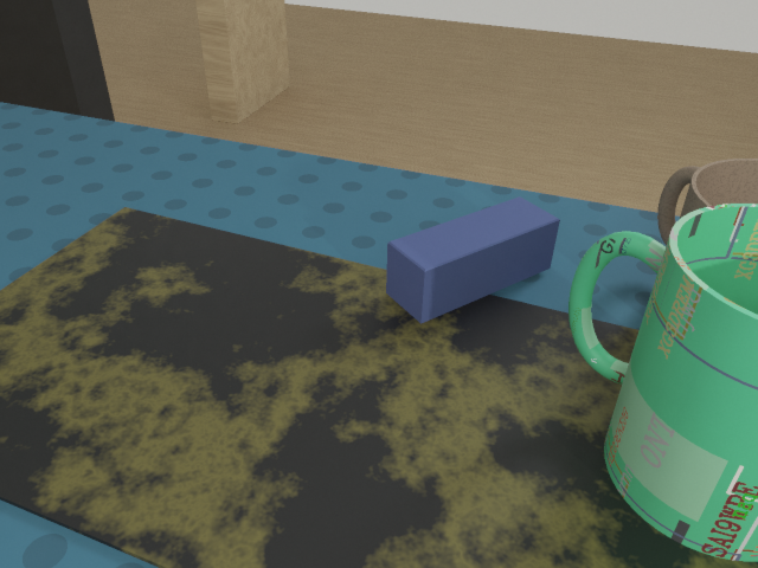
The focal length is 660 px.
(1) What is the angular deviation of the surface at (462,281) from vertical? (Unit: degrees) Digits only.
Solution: 0
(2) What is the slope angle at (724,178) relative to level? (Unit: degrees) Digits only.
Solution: 89
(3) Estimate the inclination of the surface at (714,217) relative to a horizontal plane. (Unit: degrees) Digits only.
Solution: 90
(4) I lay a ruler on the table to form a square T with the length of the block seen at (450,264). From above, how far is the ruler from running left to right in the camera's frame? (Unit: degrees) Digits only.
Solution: 55
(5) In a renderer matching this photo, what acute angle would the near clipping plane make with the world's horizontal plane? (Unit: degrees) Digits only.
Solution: 54
